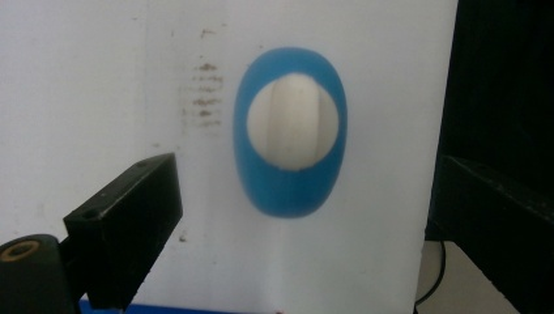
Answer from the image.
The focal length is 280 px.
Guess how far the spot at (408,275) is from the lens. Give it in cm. about 30.4 cm
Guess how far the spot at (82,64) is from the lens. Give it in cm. about 28.2 cm
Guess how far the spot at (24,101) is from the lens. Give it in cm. about 28.7 cm
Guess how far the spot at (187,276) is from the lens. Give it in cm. about 30.6 cm
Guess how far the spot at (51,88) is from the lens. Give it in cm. about 28.5 cm
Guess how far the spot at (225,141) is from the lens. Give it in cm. about 29.0 cm
